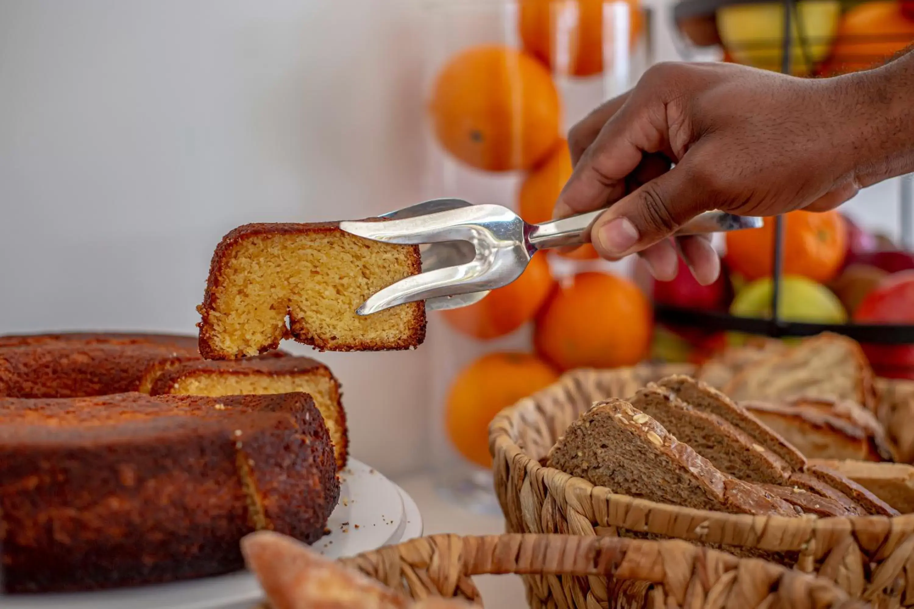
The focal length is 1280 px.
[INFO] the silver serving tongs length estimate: 193 millimeters
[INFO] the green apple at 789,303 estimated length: 73 millimeters
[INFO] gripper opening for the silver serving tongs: 42 millimeters
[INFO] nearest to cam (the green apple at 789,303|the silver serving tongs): the silver serving tongs
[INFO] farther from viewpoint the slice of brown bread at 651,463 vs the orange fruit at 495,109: the orange fruit
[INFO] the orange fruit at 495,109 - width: 74 millimeters
